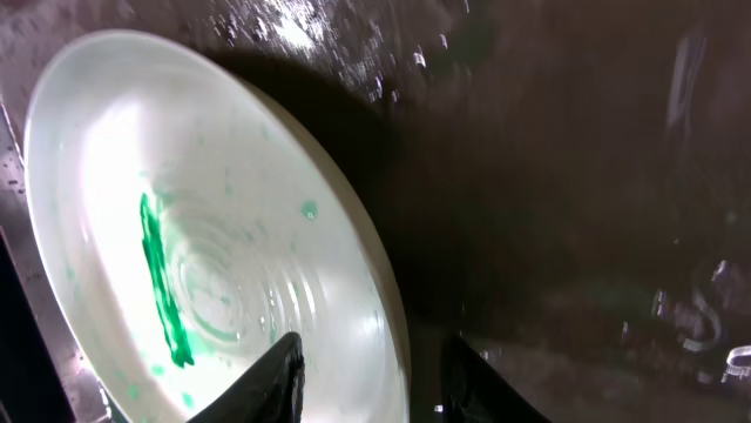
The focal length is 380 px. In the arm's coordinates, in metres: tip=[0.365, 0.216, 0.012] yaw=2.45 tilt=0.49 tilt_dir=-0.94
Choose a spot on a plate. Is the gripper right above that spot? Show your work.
Plate: pixel (235, 176)
Going straight down, the gripper lands at: (388, 328)
Offset right in the image ≈ -0.051 m
Offset up in the image ≈ 0.037 m
Image right, in the arm's axes = (cos(yaw), sin(yaw)) = (cos(2.45), sin(2.45)) = (-0.770, 0.638)
Image up, in the arm's axes = (-sin(yaw), cos(yaw)) = (-0.638, -0.770)
Move = offset right × image right + offset up × image up = -0.051 × (-0.770, 0.638) + 0.037 × (-0.638, -0.770) = (0.016, -0.061) m
Goal = tip + move = (0.365, 0.216) + (0.016, -0.061) = (0.381, 0.155) m
Length of the move = √(0.016² + (-0.061)²) = 0.063 m
Lined up (within 0.02 m)? 0.063 ≥ 0.02, so no
